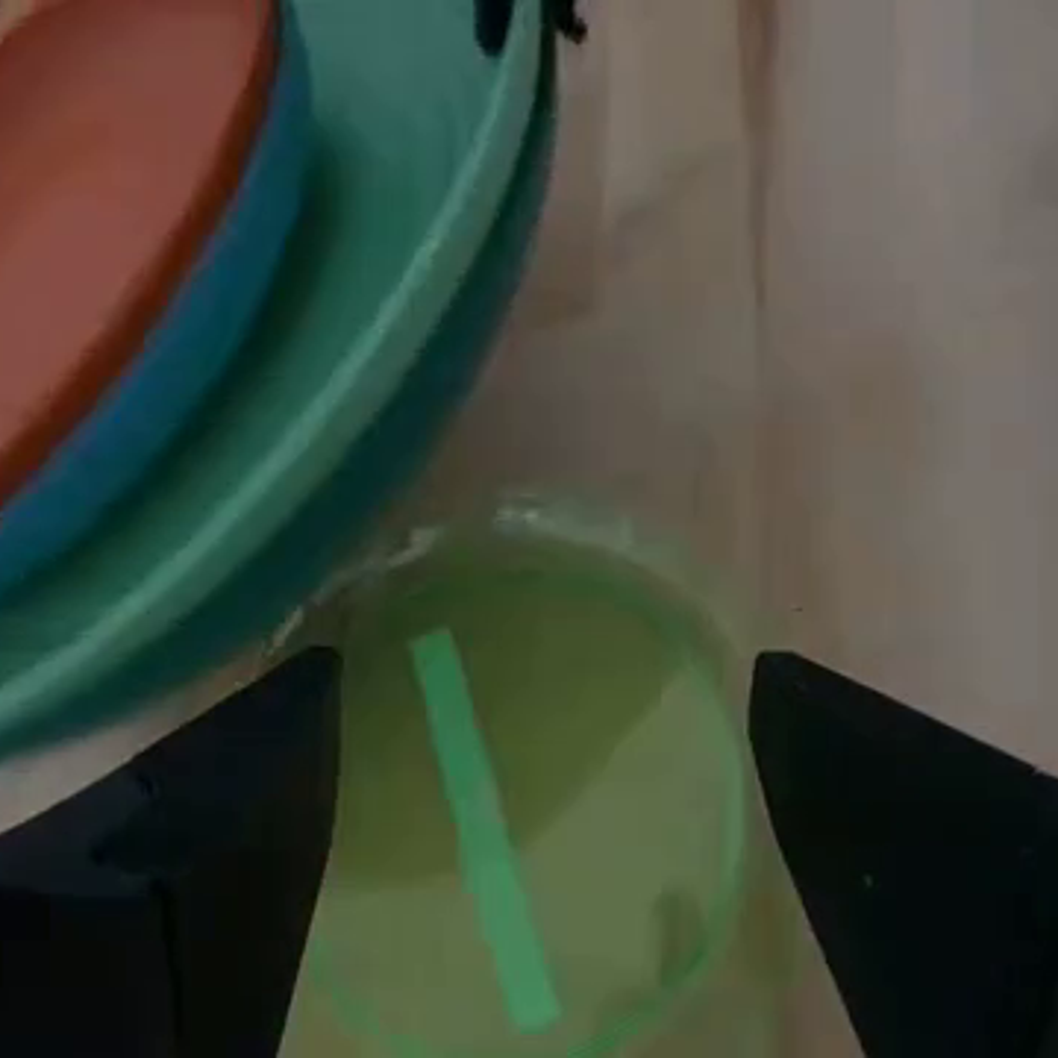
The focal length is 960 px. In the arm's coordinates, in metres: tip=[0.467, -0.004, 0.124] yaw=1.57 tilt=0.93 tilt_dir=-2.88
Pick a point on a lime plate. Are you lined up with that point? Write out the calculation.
Lime plate: at (521, 794)
Going straight down, the gripper lands at: (709, 895)
Offset right in the image ≈ -0.042 m
Offset up in the image ≈ 0.025 m
Image right, in the arm's axes = (cos(yaw), sin(yaw)) = (cos(1.57), sin(1.57)) = (0.001, 1.000)
Image up, in the arm's axes = (-sin(yaw), cos(yaw)) = (-1.000, 0.001)
Move = offset right × image right + offset up × image up = -0.042 × (0.001, 1.000) + 0.025 × (-1.000, 0.001) = (-0.025, -0.042) m
New position = tip + move = (0.467, -0.004) + (-0.025, -0.042) = (0.442, -0.046) m
Length of the move = √((-0.025)² + (-0.042)²) = 0.049 m
Lined up (within 0.02 m)? 0.049 ≥ 0.02, so no
